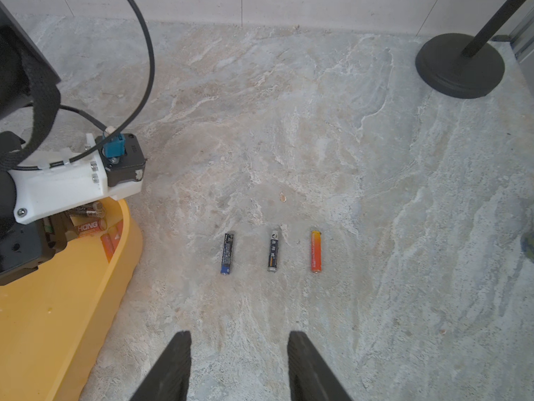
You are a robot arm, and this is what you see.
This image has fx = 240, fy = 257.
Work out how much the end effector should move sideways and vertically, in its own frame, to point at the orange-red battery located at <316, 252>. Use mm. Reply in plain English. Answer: To line the gripper up with the orange-red battery located at <316, 252> in its own frame, it should move 83 mm to the right and 73 mm down.
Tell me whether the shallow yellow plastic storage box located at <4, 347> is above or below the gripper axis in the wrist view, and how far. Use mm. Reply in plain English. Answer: For the arm to point straight at the shallow yellow plastic storage box, its up/down shift in the gripper's own frame is 143 mm down.
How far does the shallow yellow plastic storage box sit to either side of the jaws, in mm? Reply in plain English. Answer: The horizontal offset in the image from the tool tip to the shallow yellow plastic storage box is 242 mm to the left.
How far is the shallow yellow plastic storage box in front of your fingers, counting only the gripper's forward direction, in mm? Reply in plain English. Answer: Depth-wise, along the approach, the shallow yellow plastic storage box lies in front of the fingers by 93 mm.
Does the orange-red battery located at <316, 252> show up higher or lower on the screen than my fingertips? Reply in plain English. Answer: The orange-red battery located at <316, 252> is higher in the shot.
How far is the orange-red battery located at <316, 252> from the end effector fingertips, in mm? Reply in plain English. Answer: The orange-red battery located at <316, 252> is located 186 mm from the end effector's fingertips.
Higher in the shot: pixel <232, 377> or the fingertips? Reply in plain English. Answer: The fingertips are higher in the shot.
